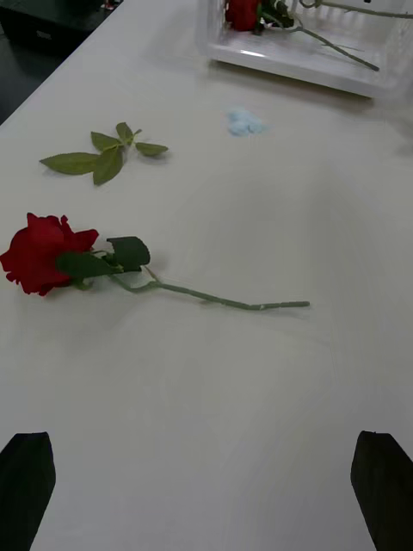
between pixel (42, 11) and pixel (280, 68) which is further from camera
Pixel (42, 11)

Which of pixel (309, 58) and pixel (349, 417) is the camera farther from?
Pixel (309, 58)

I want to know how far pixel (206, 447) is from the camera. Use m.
0.291 m

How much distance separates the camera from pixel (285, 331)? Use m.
0.351 m

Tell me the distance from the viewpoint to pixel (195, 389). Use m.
0.315 m

